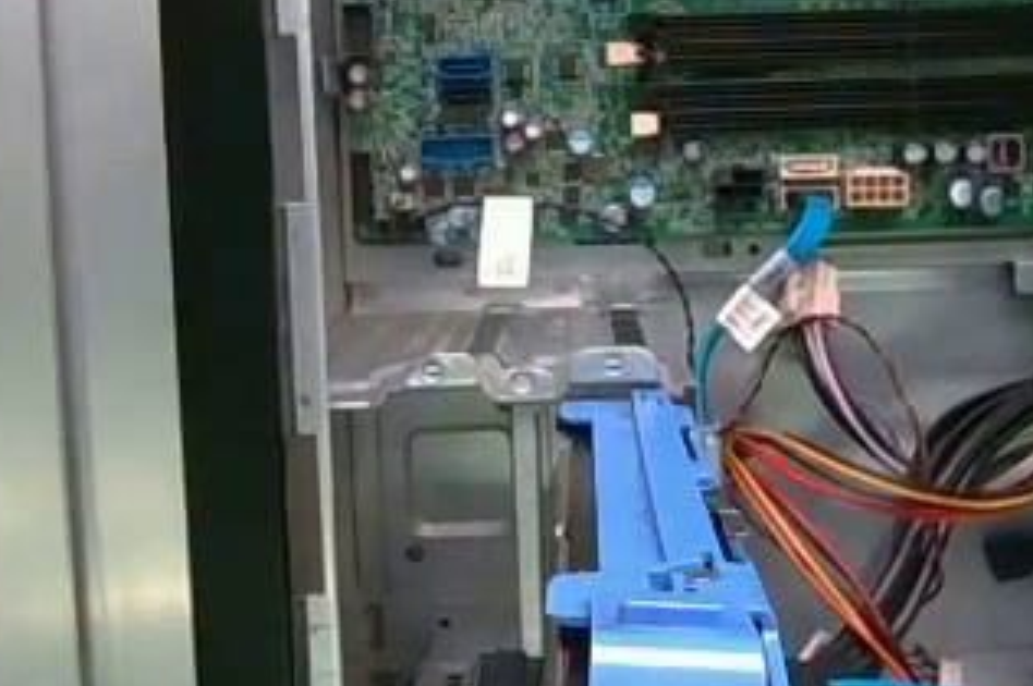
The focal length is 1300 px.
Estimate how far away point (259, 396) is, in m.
0.24
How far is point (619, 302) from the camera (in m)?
0.40
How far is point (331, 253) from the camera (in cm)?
37.1
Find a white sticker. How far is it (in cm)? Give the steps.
Position in the image: (508, 213)
Edges: (505, 197), (505, 285)
Apparent size = 285 − 197 = 88 px
Real size ≈ 2.3 cm
Distance from the camera = focal length × real size ÷ apparent size = 1300 × 2.3 ÷ 88 = 34.0 cm
